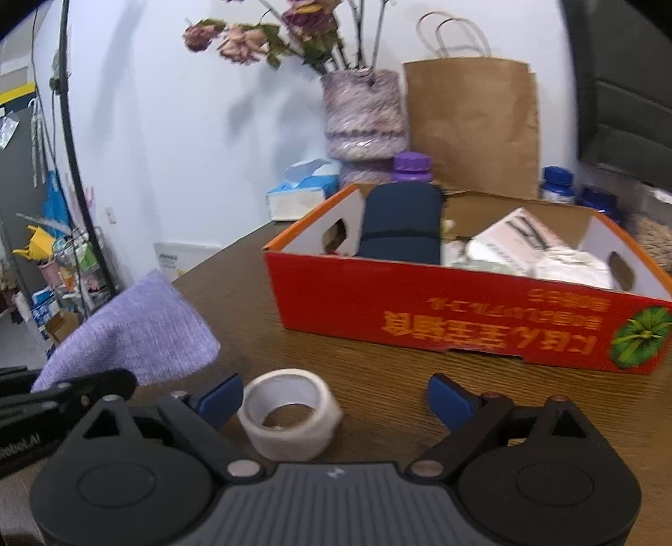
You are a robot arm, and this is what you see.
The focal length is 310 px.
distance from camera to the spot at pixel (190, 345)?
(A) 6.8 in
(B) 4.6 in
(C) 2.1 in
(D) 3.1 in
(A)
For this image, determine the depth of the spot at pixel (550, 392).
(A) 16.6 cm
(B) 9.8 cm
(A)
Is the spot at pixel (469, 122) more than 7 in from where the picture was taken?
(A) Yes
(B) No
(A)
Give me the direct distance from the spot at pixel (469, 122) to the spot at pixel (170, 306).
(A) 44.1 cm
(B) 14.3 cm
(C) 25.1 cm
(A)
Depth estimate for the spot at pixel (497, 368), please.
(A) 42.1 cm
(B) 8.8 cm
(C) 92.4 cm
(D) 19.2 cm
(D)
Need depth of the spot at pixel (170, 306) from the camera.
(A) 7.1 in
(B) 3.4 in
(A)
